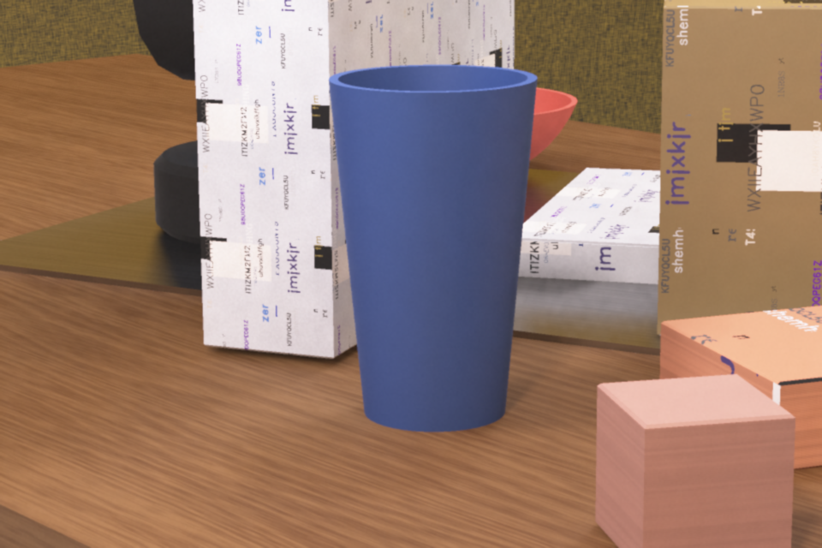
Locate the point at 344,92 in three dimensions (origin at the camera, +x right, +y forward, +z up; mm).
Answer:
(-21, 650, 57)

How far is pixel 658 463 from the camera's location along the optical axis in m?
0.538

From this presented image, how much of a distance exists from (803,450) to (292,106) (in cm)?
22.1

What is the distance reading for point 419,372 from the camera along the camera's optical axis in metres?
0.663

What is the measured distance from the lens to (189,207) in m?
0.933

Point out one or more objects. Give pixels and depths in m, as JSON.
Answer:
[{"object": "block", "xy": [693, 464], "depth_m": 0.540}]

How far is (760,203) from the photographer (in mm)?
758

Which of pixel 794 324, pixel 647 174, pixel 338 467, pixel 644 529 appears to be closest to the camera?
pixel 644 529

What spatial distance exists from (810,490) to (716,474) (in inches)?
3.11

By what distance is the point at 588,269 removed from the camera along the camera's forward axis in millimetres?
863

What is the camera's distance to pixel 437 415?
0.668 metres

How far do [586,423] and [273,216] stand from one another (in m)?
0.143

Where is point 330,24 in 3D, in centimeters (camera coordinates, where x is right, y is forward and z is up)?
(-2.8, 72.0, 8.6)

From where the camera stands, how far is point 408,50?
31.02 inches

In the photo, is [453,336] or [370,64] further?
[370,64]

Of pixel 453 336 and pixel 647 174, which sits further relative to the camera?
pixel 647 174

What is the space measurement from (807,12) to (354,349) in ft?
0.671

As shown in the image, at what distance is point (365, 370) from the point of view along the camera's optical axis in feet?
2.225
